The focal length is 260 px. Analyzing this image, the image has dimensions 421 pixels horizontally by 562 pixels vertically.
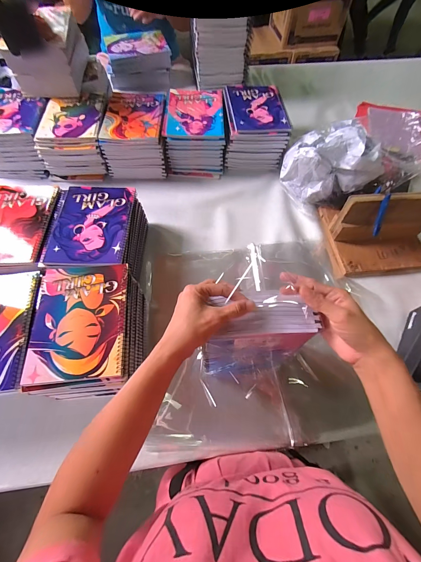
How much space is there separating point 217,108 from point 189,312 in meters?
0.628

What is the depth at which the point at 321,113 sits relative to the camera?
82.3 centimetres

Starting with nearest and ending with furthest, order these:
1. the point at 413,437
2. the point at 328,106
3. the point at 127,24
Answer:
the point at 413,437 < the point at 328,106 < the point at 127,24

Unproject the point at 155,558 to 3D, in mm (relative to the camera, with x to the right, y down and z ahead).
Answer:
(-41, 204, 190)

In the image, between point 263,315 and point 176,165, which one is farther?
point 176,165

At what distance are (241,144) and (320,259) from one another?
364 millimetres

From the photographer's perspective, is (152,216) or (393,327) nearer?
(393,327)

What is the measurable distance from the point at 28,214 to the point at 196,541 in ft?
1.950

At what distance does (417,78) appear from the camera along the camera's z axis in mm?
1083

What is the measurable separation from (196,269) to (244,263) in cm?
11.6

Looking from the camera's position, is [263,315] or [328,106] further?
[328,106]

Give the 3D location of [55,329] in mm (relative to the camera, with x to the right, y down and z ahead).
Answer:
(-253, 79, 420)

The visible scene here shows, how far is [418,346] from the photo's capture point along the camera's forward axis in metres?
0.460

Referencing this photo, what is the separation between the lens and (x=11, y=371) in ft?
1.275

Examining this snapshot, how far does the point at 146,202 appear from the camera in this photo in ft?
2.243

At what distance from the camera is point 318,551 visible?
19.4cm

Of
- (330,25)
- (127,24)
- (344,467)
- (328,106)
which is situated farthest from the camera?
(330,25)

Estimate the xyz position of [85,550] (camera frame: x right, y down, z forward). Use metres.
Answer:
(-0.102, 0.220, 0.211)

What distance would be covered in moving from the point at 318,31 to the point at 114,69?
56.87 inches

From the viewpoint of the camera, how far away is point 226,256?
2.040ft

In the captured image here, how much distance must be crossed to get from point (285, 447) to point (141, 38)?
119.9 centimetres

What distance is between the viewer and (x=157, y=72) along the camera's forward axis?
0.858 m

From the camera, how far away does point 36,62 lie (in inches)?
24.42
